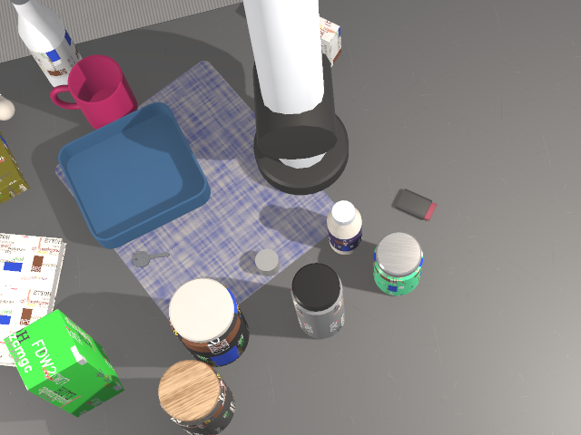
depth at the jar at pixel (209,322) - 1.18 m
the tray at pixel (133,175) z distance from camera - 1.42 m
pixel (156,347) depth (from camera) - 1.33 m
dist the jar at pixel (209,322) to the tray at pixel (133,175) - 0.33 m
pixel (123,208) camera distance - 1.40 m
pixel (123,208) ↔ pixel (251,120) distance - 0.23 m
